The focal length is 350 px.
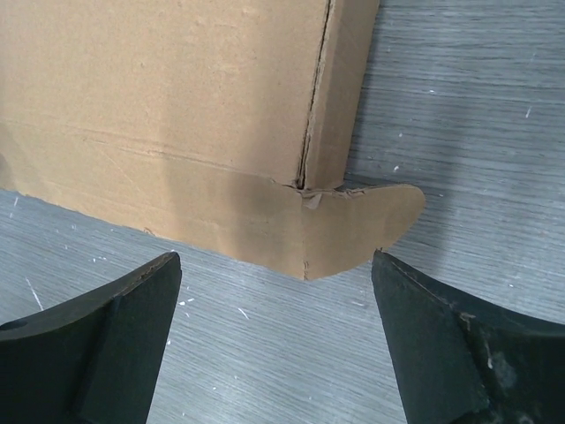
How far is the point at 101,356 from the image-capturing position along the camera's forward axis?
0.084 meters

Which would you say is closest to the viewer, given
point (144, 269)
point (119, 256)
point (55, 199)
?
point (144, 269)

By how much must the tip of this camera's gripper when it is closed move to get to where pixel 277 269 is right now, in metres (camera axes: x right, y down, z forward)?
(0.002, 0.008, 0.020)

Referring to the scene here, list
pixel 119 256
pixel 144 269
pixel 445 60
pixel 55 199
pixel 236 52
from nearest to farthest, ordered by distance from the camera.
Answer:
pixel 144 269
pixel 236 52
pixel 445 60
pixel 55 199
pixel 119 256

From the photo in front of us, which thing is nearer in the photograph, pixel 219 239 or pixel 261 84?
pixel 261 84

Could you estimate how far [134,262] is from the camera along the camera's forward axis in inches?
10.65

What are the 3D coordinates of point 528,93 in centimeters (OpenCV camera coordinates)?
(11.4, -5.6, 15.6)

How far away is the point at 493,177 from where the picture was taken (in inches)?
6.54

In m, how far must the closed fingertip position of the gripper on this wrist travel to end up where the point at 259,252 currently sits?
0.019

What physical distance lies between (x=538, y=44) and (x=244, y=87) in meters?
0.132

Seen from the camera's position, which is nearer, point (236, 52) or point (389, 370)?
point (236, 52)

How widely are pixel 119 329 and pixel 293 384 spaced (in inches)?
6.55

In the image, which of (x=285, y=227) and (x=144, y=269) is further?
(x=285, y=227)

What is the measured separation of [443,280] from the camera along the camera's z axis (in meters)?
0.182

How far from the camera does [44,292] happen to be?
12.75 inches

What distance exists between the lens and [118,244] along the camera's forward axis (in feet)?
0.901

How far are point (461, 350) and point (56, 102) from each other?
0.219 m

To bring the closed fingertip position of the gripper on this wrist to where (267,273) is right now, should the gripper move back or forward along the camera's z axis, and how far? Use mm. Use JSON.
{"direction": "forward", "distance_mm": 75}

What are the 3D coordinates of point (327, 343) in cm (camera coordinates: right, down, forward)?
(3.1, 7.9, 21.5)

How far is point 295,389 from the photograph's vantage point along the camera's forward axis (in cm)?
22.9

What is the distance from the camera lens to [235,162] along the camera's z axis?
15.1 cm

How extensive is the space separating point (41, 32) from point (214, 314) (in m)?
0.198

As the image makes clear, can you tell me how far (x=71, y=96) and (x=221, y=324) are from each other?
16.9cm

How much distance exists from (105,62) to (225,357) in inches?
7.88

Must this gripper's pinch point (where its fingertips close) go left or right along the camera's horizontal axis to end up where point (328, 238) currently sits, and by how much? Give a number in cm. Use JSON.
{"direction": "right", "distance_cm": 2.5}

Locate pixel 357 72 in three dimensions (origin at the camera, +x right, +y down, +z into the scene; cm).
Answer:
(3.8, -6.9, 16.7)

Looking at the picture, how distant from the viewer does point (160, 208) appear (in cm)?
18.1
